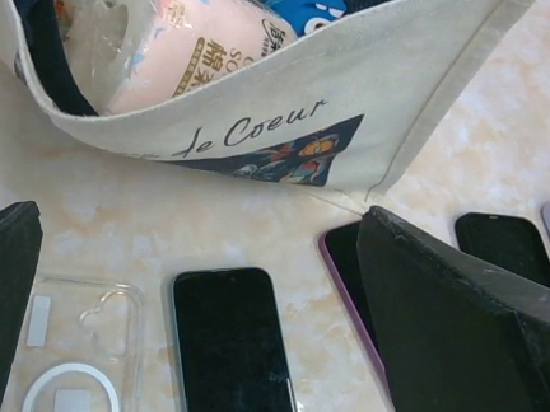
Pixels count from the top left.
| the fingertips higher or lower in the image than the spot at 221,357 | higher |
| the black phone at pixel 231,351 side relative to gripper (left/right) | right |
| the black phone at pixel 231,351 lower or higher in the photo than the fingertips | lower |
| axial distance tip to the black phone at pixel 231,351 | 4.6 centimeters |
